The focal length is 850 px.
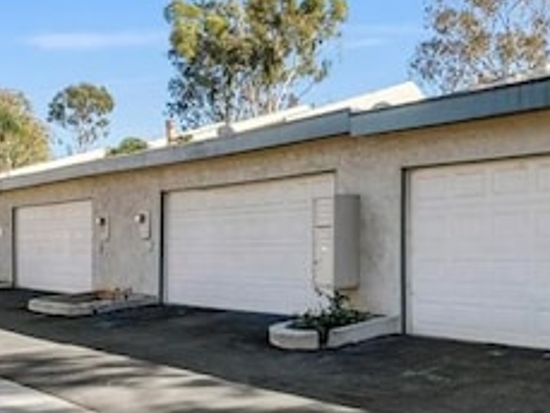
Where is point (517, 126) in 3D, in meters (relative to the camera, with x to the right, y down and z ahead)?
(2.61, -0.87, 9.09)

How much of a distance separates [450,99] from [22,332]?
6.76 meters

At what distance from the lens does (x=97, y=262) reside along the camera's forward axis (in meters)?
16.8

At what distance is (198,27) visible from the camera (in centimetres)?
3495

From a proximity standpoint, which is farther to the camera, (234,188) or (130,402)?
(234,188)

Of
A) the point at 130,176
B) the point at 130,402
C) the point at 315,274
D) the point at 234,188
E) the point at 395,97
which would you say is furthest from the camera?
the point at 395,97

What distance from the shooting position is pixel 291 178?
12275 mm

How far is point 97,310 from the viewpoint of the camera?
1409cm

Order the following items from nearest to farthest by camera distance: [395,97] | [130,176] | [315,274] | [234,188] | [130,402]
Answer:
1. [130,402]
2. [315,274]
3. [234,188]
4. [130,176]
5. [395,97]

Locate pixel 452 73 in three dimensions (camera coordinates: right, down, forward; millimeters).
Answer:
(6169, -4627, 29353)

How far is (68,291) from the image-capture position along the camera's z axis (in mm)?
18045

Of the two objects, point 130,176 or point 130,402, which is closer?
point 130,402

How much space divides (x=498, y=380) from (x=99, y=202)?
429 inches

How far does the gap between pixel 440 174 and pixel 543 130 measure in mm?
1517

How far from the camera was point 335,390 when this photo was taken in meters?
7.47

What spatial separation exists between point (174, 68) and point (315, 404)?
30697mm

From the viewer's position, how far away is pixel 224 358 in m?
9.26

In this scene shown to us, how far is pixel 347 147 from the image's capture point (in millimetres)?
11245

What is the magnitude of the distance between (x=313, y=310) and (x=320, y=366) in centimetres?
262

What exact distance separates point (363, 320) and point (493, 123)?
109 inches

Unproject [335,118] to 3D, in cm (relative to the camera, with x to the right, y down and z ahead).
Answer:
(78, -114, 1099)

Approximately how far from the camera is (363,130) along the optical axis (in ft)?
34.5

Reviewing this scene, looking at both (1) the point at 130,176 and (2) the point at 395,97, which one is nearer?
(1) the point at 130,176
